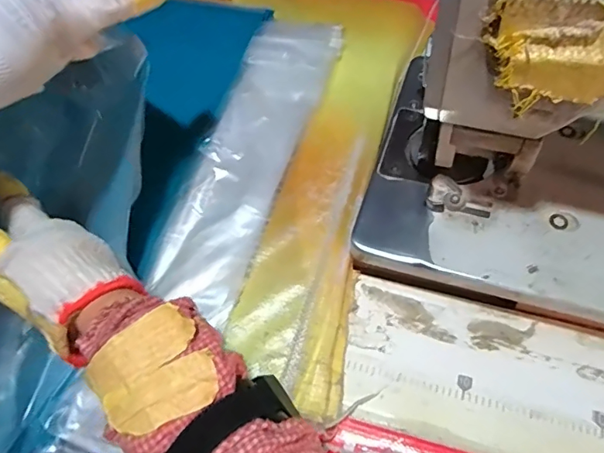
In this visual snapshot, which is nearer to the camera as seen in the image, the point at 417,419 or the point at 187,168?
the point at 417,419

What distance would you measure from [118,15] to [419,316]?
310 mm

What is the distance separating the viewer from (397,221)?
0.393m

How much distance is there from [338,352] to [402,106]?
0.236m

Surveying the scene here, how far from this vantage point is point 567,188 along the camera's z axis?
1.282ft

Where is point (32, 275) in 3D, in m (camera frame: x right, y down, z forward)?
(-0.161, 0.029, 0.303)

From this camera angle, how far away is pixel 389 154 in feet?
1.404

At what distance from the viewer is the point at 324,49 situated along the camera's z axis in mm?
513

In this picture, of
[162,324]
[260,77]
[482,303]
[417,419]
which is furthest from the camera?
[260,77]

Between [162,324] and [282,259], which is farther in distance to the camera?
[282,259]

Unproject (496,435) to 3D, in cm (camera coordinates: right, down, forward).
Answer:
(14.3, 15.3, 34.5)

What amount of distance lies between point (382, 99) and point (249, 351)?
28.0 centimetres

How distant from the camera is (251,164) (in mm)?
459

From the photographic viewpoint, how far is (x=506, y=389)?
36.3 cm

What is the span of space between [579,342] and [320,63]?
14.01 inches

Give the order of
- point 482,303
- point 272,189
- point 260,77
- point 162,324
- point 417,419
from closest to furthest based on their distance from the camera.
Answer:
point 162,324 → point 417,419 → point 482,303 → point 272,189 → point 260,77

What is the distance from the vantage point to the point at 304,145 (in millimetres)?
462

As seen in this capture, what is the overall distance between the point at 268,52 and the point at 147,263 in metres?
0.254

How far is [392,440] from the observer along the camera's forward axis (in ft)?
1.154

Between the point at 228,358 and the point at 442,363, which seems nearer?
the point at 228,358

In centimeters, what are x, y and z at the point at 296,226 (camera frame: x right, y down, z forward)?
(-0.4, 0.0, 42.1)

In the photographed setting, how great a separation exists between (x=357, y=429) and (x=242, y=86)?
342 mm

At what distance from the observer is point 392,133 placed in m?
0.442
